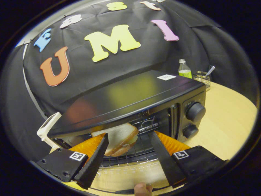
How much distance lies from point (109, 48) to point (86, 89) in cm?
34.6

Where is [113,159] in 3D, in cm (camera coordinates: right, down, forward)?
(-5.0, 20.3, 19.4)

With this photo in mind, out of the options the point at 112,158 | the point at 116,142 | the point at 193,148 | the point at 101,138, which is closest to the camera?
the point at 193,148

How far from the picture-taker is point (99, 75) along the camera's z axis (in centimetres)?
51.9

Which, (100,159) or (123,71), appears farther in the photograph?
(123,71)

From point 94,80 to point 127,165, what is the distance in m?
0.532

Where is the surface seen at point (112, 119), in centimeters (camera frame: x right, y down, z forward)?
(-1.9, 2.7, 9.3)

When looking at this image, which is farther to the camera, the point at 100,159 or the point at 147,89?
the point at 147,89

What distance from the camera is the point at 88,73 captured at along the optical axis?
50.7 centimetres

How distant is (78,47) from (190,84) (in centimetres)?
69.0

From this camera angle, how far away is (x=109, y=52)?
19.45 inches

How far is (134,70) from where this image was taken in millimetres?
532

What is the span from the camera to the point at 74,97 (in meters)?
0.530

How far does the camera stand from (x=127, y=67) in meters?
0.525

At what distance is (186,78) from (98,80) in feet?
1.649

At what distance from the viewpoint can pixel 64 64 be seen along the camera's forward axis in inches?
18.15

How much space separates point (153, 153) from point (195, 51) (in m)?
0.918

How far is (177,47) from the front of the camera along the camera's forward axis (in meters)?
0.510

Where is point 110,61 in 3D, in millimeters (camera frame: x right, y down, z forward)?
(-122, -264, 507)

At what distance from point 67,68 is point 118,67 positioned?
1.182 feet

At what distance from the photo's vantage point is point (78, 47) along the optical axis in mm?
451

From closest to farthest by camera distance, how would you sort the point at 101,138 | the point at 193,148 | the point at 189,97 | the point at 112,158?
the point at 193,148, the point at 189,97, the point at 101,138, the point at 112,158
